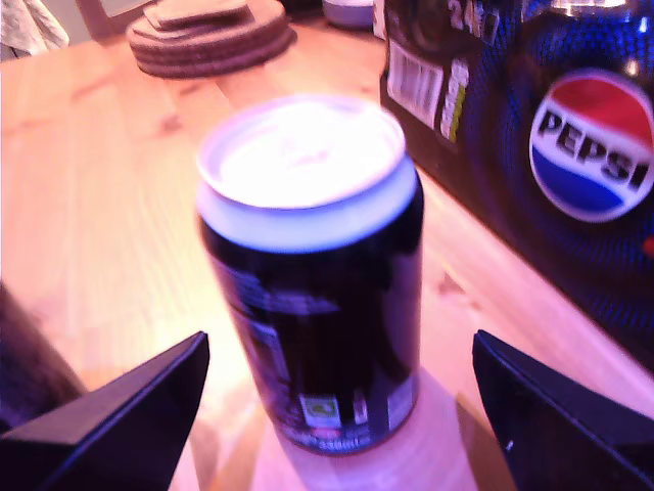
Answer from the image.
Guess how far pixel (78, 84) is from the lens.
Approximately 51.2 centimeters
What's the distance to the can at (312, 276) from the camera position?
Approximately 11.0 centimeters
Report the depth value at pixel (457, 144).
Approximately 26.2 centimeters
